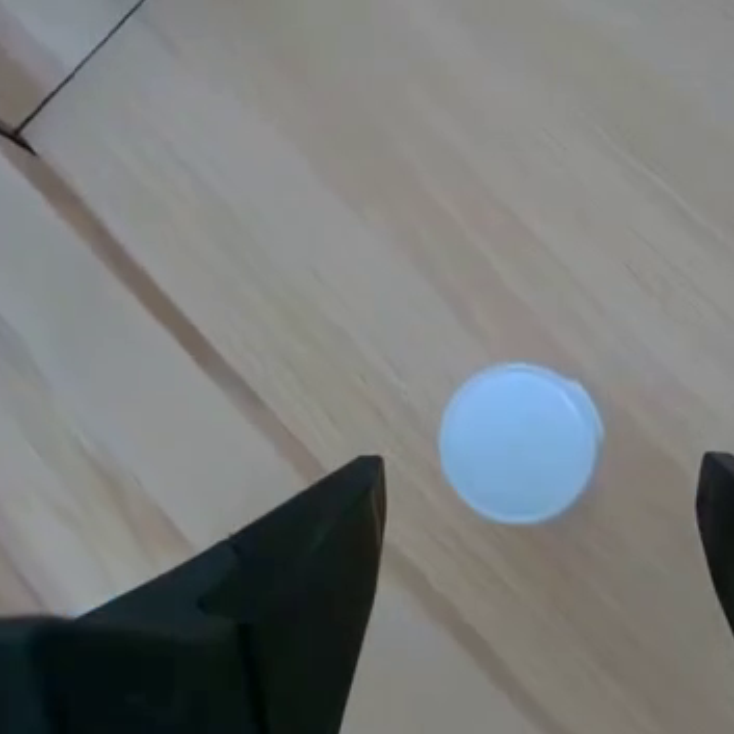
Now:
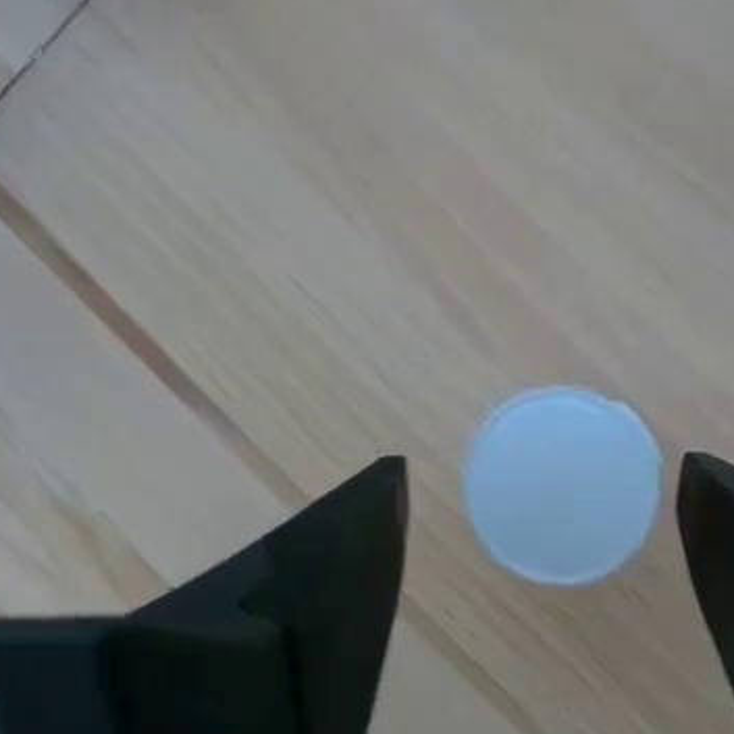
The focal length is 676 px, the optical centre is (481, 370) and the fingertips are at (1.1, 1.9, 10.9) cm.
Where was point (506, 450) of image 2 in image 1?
[475, 411]
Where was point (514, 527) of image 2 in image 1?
[479, 477]
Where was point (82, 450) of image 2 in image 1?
[113, 413]
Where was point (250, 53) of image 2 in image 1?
[278, 58]
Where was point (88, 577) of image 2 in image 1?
[114, 527]
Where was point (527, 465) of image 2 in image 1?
[491, 425]
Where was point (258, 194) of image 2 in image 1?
[280, 188]
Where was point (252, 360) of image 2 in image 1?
[271, 336]
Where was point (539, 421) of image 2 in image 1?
[502, 388]
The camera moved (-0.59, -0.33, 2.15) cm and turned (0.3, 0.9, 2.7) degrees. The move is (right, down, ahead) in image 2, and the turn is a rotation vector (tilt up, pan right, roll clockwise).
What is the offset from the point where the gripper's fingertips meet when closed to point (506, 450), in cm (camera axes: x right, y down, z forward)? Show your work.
In image 1: (475, 411)
Lens distortion: small
Without the rotation = (475, 411) rotated by (-0.3, -0.9, -2.7) degrees = (466, 415)
Disparity in x = 466 − 506 = -40 px
Pixels from centre = 466 − 481 = -15 px
Depth = (focal length × move right − pixels from centre × move ahead) ÷ disparity = (676 × (-0.59) − (-15) × 2.15) ÷ (-40) = (-398.84 − (-32.25)) ÷ (-40) = -366.59 ÷ (-40) = 9.2 cm
Right of the camera = (x − centre x) × depth ÷ focal length = (506 − 481) × 9.2 ÷ 676 = 0.3 cm
Down from the camera = (y − centre y) × depth ÷ focal length = (450 − 370) × 9.2 ÷ 676 = 1.1 cm
From the fingertips = (right, down, depth) − fingertips = (0.3, 1.1, 9.2) − (1.1, 1.9, 10.9) = (-0.8, -0.8, -1.7) cm
Would closing now pinch that exact spot? maybe
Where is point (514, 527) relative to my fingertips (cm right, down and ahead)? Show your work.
In image 1: (479, 477)
Lens distortion: small
Without the rotation = (479, 477) rotated by (-0.3, -0.9, -2.7) degrees = (474, 481)
Disparity in y = 481 − 527 = -46 px
Pixels from centre = 481 − 370 = 111 px
Depth = (focal length × move down − pixels from centre × move ahead) ÷ disparity = (676 × (-0.33) − 111 × 2.15) ÷ (-46) = (-223.08 − 238.65) ÷ (-46) = -461.73 ÷ (-46) = 10.0 cm
Right of the camera = (x − centre x) × depth ÷ focal length = (514 − 481) × 10.0 ÷ 676 = 0.5 cm
Down from the camera = (y − centre y) × depth ÷ focal length = (527 − 370) × 10.0 ÷ 676 = 2.3 cm
From the fingertips = (right, down, depth) − fingertips = (0.5, 2.3, 10.0) − (1.1, 1.9, 10.9) = (-0.6, 0.4, -0.9) cm
Would closing now pinch that exact spot? yes
